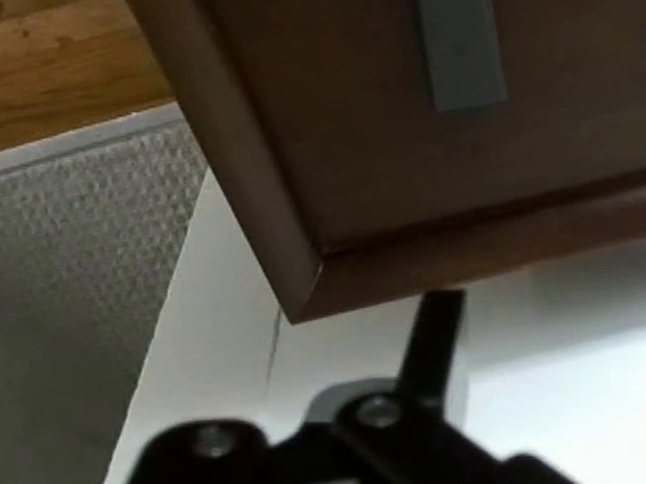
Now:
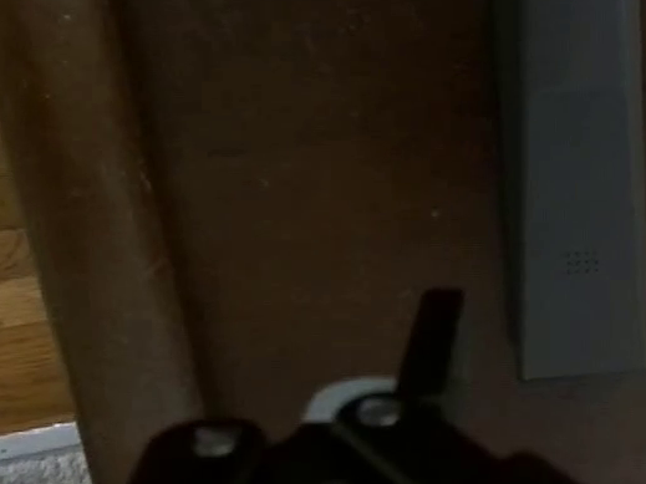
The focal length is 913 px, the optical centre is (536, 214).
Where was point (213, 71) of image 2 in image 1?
out of view
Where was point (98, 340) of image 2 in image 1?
[206, 113]
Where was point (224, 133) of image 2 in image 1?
out of view
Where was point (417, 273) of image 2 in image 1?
[369, 57]
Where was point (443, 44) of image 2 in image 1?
out of view
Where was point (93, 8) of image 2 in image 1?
out of view
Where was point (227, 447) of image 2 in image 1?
on the gripper
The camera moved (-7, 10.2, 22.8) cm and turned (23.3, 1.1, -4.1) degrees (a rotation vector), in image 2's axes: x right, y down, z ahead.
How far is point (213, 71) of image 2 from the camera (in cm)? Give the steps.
In image 1: out of view, so can't triangulate
Estimated depth ~ 28.7 cm
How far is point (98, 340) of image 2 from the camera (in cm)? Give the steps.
In image 1: (206, 113)
Lens distortion: small
Corrected for the turn = (206, 113) rotated by (-23.3, -1.1, 4.1) degrees = (169, 467)
Shift in y = 467 - 340 = 127 px
Pixels from centre = 467 - 214 = 253 px
Depth = (focal length * move down - pixels from centre * move ahead) / shift = (913 * 10.2 - 253 * 22.8) / 127 = (9312.6 - 5768.4) / 127 = 3544.2 / 127 = 27.9 cm
